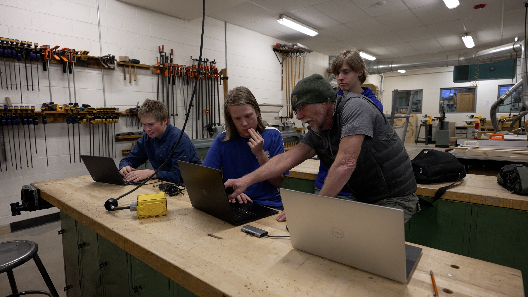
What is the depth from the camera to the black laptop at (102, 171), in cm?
174.5
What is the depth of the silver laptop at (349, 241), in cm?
73.6
